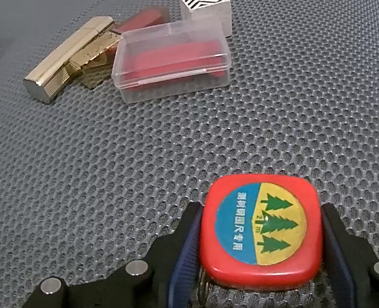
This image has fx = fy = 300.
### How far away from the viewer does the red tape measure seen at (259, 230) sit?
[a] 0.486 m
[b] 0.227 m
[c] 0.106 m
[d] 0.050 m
c

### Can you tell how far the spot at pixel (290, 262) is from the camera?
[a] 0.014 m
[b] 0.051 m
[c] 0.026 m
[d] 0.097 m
d

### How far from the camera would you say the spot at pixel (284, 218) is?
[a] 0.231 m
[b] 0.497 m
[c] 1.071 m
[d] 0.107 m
d

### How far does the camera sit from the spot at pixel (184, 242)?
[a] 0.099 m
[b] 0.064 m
a

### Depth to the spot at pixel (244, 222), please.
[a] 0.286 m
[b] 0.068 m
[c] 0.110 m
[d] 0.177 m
c

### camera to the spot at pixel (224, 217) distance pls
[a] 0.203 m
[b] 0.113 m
b

